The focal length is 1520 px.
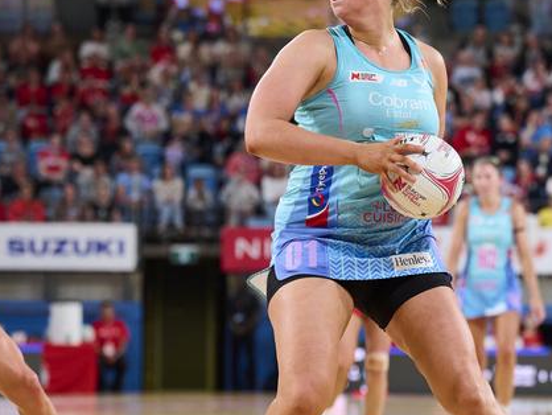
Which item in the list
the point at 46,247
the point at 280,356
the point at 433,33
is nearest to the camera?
the point at 280,356

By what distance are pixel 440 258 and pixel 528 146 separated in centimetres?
1833

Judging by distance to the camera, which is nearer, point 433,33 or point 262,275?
point 262,275

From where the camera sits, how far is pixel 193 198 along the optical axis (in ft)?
74.5

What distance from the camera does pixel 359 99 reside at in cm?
531

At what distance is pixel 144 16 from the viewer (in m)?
26.1

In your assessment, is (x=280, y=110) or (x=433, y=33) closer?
(x=280, y=110)

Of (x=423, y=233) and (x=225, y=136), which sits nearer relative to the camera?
(x=423, y=233)

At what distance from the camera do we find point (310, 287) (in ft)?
17.1

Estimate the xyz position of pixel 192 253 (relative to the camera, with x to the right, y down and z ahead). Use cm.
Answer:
(-125, 68, 2271)

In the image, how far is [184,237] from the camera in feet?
74.6

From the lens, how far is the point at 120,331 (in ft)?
71.7

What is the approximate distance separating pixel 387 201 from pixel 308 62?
55 centimetres

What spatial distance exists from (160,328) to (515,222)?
47.1 ft

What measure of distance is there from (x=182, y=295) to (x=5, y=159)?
3924 millimetres

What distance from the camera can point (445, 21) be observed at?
26.4 metres

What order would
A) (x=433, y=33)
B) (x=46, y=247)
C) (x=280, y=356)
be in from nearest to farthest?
(x=280, y=356) → (x=46, y=247) → (x=433, y=33)

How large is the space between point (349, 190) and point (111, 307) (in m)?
17.0

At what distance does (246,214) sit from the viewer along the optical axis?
74.1 ft

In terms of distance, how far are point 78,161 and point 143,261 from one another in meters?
1.91

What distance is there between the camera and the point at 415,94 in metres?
5.43

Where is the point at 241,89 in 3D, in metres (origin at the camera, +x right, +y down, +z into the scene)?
(-0.57, -1.94, 24.95)

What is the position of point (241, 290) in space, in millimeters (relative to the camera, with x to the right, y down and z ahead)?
(-537, 1266, 23301)
